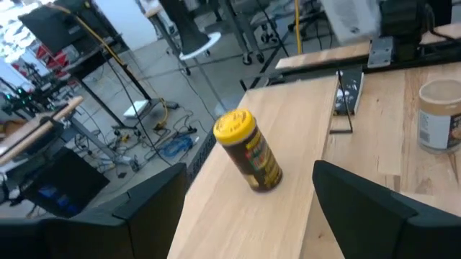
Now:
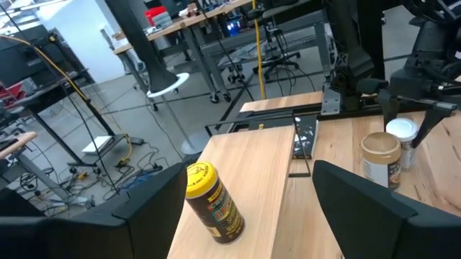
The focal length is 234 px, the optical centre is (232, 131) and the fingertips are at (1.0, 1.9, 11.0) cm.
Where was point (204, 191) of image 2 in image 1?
[243, 137]
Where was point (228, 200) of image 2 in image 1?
[266, 149]
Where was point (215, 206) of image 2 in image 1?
[253, 154]
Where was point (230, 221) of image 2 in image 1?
[268, 171]
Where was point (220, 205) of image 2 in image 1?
[258, 153]
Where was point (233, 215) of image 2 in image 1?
[271, 165]
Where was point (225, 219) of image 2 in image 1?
[263, 168]
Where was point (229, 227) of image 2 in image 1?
[267, 176]
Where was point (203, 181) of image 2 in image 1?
[241, 127]
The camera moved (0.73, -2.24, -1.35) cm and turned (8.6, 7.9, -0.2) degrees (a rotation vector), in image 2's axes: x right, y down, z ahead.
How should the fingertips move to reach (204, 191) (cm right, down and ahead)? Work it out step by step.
Match in image 1: (243, 137)
Lens distortion: small
With the camera's turn undone = (243, 137) rotated by (-8.6, -7.9, 0.2) degrees = (210, 173)
Shift in y = 173 - 191 = -18 px
Pixels from centre = 173 - 131 = 42 px
Depth = (focal length · move down - pixels from centre · move ahead) / shift = (234 · (-2.24) - 42 · (-1.35)) / (-18) = (-524.16 - (-56.7)) / (-18) = -467.46 / (-18) = 26.0 cm
Right of the camera = (x - centre x) · depth / focal length = (204 - 232) · 26.0 / 234 = -3.1 cm
Down from the camera = (y - centre y) · depth / focal length = (191 - 131) · 26.0 / 234 = 6.7 cm
From the fingertips = (right, down, depth) - fingertips = (-3.1, 6.7, 26.0) - (1.0, 1.9, 11.0) = (-4.1, 4.8, 15.0) cm
Would the fingertips close on that exact spot? no
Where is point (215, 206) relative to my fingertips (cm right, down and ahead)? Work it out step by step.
Match in image 1: (253, 154)
Lens distortion: small
With the camera's turn undone = (253, 154) rotated by (-8.6, -7.9, 0.2) degrees = (221, 190)
Shift in y = 190 - 206 = -16 px
Pixels from centre = 190 - 131 = 59 px
Depth = (focal length · move down - pixels from centre · move ahead) / shift = (234 · (-2.24) - 59 · (-1.35)) / (-16) = (-524.16 - (-79.65)) / (-16) = -444.51 / (-16) = 27.8 cm
Right of the camera = (x - centre x) · depth / focal length = (215 - 232) · 27.8 / 234 = -2.0 cm
Down from the camera = (y - centre y) · depth / focal length = (206 - 131) · 27.8 / 234 = 8.9 cm
From the fingertips = (right, down, depth) - fingertips = (-2.0, 8.9, 27.8) - (1.0, 1.9, 11.0) = (-3.0, 7.0, 16.8) cm
Would the fingertips close on that exact spot? no
